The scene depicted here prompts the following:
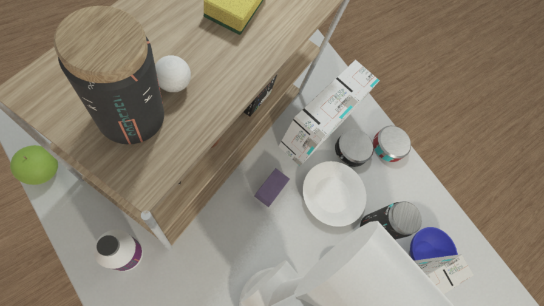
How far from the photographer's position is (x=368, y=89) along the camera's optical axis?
70.9 cm

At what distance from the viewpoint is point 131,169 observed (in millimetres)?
383

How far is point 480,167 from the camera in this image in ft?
6.660

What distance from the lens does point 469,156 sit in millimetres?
2042

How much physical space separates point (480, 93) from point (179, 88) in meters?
2.365

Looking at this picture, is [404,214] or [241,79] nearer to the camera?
[241,79]

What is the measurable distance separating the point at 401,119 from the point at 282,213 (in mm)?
1538

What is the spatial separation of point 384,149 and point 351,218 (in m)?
0.186

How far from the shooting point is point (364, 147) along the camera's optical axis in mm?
796

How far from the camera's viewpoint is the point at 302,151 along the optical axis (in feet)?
2.393

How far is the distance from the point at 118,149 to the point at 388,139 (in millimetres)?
621

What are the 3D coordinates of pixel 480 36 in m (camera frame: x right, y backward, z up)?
(1.471, -2.437, 0.820)

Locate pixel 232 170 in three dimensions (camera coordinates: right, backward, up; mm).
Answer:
(-85, -736, -37)

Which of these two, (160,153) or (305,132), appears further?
(305,132)

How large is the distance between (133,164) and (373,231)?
0.263 metres

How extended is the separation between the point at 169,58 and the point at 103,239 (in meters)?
0.302

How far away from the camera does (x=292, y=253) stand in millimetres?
712

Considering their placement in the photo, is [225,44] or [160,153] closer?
[160,153]

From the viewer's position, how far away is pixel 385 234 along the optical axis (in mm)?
301

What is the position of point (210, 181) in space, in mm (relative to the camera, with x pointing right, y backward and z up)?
(-127, -719, -59)

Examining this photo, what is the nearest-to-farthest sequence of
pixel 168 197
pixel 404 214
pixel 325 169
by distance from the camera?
pixel 168 197 → pixel 404 214 → pixel 325 169

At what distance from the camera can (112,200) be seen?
66.7 centimetres

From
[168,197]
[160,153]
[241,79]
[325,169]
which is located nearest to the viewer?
[160,153]
